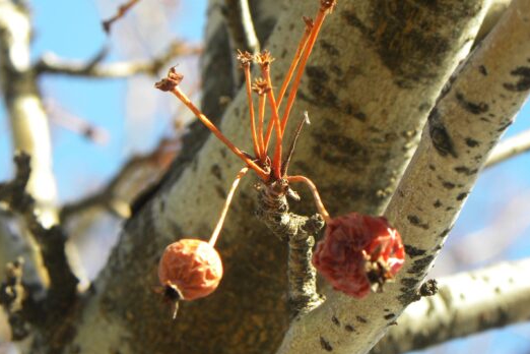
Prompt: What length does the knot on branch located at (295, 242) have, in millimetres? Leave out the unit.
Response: 19

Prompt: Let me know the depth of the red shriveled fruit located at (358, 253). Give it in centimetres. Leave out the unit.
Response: 15.4

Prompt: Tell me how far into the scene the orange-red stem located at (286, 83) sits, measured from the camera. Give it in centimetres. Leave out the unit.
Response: 16.1

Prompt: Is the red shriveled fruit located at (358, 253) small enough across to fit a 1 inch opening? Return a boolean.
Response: True

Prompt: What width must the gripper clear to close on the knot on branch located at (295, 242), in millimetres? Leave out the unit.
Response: 6

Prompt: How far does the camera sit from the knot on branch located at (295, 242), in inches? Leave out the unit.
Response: 6.9

